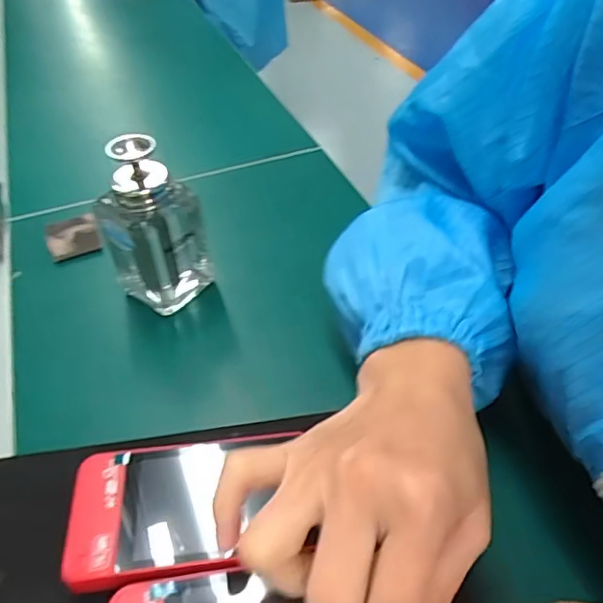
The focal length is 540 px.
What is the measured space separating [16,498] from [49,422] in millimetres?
64

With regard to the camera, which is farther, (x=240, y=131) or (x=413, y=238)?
(x=240, y=131)

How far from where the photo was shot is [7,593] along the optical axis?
248 mm

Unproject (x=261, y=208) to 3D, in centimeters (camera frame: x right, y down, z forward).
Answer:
(-3.5, -8.2, 47.3)

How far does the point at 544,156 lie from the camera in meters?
0.258

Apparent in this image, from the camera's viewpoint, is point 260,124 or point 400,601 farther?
point 260,124

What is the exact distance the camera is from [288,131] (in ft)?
3.441

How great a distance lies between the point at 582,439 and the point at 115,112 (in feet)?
3.037

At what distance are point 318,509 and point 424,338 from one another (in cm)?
9.8

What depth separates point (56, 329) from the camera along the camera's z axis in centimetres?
38.4

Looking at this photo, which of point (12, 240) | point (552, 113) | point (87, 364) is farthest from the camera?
point (12, 240)

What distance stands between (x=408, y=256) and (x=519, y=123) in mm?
85

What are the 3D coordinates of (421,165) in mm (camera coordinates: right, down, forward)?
(76, -86, 341)

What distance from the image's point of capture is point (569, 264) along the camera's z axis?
0.707ft

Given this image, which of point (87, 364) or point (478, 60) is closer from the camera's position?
point (478, 60)

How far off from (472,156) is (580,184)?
0.324 ft

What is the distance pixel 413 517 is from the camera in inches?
7.33

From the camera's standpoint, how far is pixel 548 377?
0.756ft

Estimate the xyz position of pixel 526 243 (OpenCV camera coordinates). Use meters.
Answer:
(0.102, -0.026, 0.244)

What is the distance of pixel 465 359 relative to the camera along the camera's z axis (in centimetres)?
25.5

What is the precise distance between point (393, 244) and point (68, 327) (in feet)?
0.788

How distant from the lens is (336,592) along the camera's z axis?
19.1cm

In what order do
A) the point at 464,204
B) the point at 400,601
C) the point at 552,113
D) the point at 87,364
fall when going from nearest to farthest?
the point at 400,601 → the point at 552,113 → the point at 464,204 → the point at 87,364
